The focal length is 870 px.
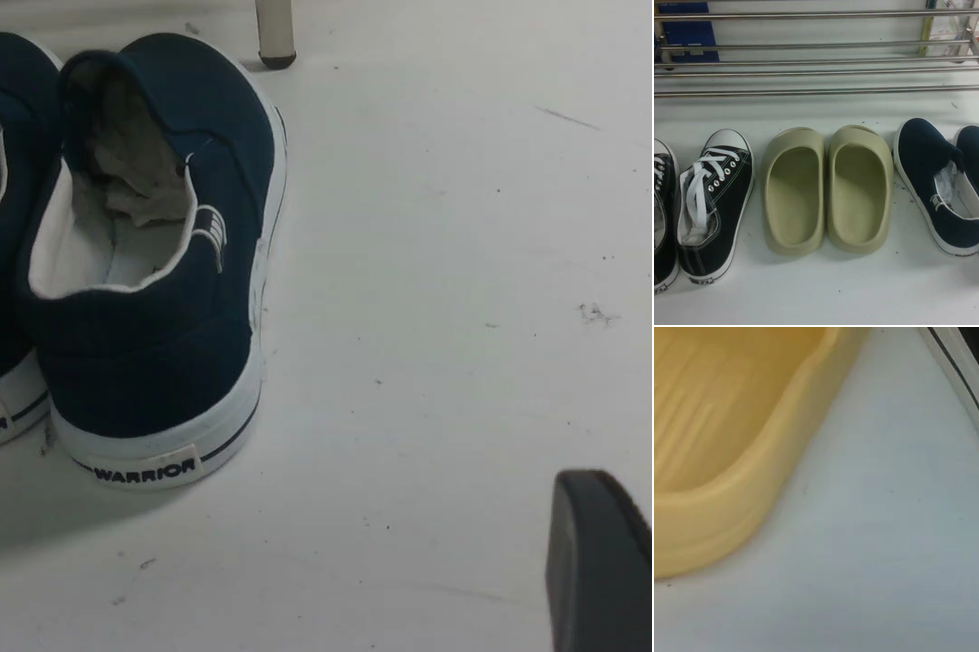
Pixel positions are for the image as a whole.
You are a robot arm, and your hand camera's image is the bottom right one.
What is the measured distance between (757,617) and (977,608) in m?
0.06

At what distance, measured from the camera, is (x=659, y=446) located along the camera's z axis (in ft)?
0.86

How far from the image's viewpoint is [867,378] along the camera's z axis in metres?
0.31

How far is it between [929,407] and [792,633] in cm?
10.6

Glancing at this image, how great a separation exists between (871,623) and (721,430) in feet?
0.25

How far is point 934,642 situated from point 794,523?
57 mm

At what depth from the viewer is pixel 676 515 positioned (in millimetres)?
229

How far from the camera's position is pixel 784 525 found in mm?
265

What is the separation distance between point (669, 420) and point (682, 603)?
0.06 meters

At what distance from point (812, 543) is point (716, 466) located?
35 millimetres

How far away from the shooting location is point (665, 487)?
252 millimetres

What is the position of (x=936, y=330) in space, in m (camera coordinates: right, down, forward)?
(0.044, -0.059, 0.319)

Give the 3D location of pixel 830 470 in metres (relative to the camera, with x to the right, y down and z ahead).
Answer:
(0.005, -0.006, 0.281)

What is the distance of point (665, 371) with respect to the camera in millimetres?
285

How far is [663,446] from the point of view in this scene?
26.3 centimetres

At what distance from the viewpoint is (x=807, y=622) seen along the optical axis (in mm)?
241

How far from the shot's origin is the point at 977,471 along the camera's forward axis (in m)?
0.28

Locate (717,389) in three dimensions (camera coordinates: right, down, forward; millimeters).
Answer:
(-31, -32, 282)

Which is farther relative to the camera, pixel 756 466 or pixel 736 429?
pixel 736 429
